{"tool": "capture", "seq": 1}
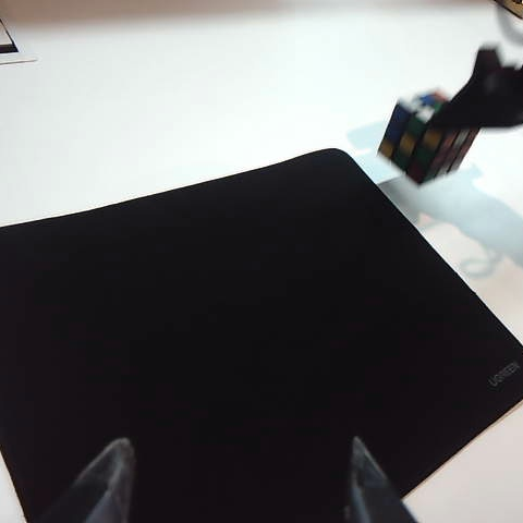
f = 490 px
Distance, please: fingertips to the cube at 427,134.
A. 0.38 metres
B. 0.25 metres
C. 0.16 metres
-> A.
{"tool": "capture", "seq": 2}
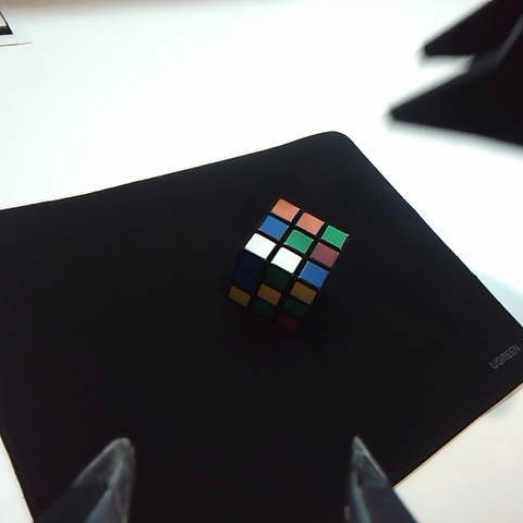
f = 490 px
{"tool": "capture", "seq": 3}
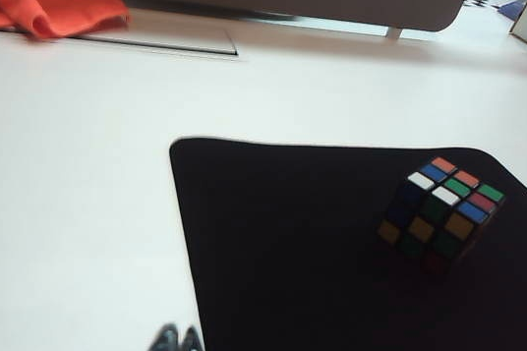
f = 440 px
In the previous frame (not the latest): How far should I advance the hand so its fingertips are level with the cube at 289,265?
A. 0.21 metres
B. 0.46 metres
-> A.
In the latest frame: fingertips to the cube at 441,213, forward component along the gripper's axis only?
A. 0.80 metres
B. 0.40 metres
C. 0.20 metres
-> C.
